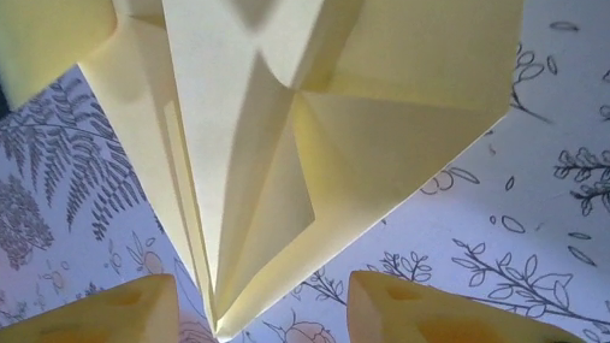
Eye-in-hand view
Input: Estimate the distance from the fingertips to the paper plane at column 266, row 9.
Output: Roughly 6.2cm.
